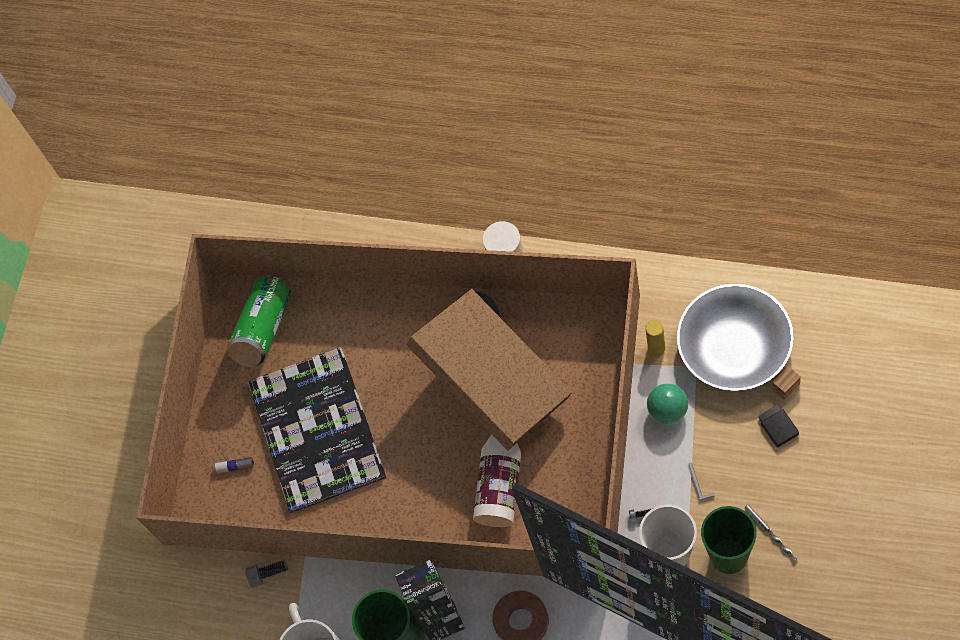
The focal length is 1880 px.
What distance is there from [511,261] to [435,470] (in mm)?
294

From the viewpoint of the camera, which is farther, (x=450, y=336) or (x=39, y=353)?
(x=39, y=353)

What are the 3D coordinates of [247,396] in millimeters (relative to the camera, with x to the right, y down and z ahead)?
(-317, 104, 2557)

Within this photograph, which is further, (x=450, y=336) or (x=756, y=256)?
(x=756, y=256)

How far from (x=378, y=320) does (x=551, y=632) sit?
498 millimetres

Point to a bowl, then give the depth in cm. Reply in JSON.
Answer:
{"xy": [735, 337], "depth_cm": 250.1}

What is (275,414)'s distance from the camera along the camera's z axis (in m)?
2.53

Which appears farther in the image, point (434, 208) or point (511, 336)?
point (434, 208)

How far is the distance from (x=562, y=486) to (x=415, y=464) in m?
0.20

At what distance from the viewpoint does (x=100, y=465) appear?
8.364 feet

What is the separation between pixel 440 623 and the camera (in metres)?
2.33

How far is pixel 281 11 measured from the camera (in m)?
3.88

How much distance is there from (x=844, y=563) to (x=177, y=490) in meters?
0.88

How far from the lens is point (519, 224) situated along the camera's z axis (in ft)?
11.88

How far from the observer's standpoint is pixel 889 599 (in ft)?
7.69

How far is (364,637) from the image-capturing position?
2.36 meters

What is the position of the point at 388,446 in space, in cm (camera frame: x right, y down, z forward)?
(-12.2, 16.9, 250.2)

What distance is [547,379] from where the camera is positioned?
244.6 centimetres
